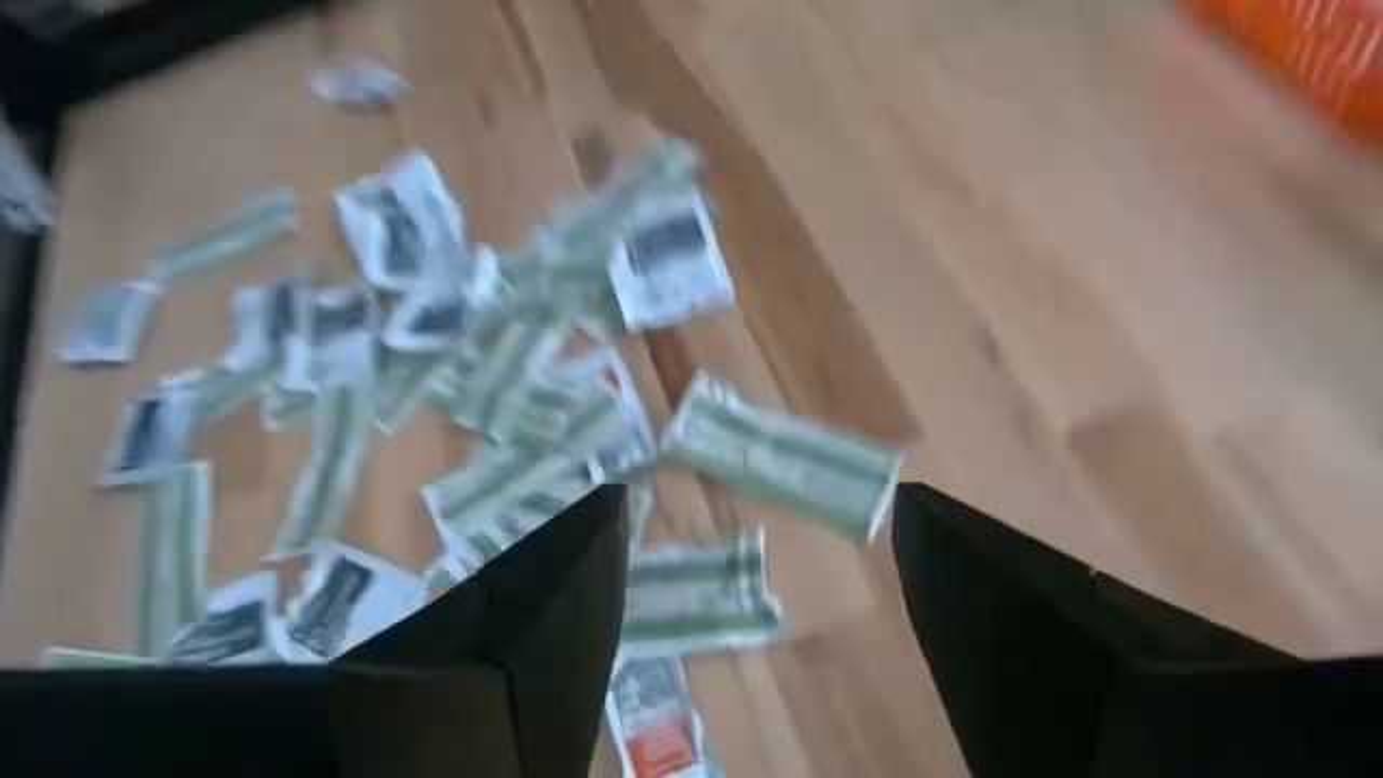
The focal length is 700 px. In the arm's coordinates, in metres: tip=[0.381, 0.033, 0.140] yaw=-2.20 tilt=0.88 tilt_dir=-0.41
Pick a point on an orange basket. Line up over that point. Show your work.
Orange basket: at (1327, 44)
Where the gripper would land: (845, 647)
Offset right in the image: about 0.211 m
Offset up in the image: about 0.219 m
Image right, in the arm's axes = (cos(yaw), sin(yaw)) = (cos(-2.20), sin(-2.20)) = (-0.589, -0.808)
Image up, in the arm's axes = (-sin(yaw), cos(yaw)) = (0.808, -0.589)
Move = offset right * image right + offset up * image up = 0.211 * (-0.589, -0.808) + 0.219 * (0.808, -0.589) = (0.053, -0.299) m
Target = tip + move = (0.381, 0.033) + (0.053, -0.299) = (0.434, -0.266) m
Distance to move = sqrt(0.053^2 + (-0.299)^2) = 0.304 m
Lined up to begin with (within 0.02 m)? 0.304 >= 0.02, so no
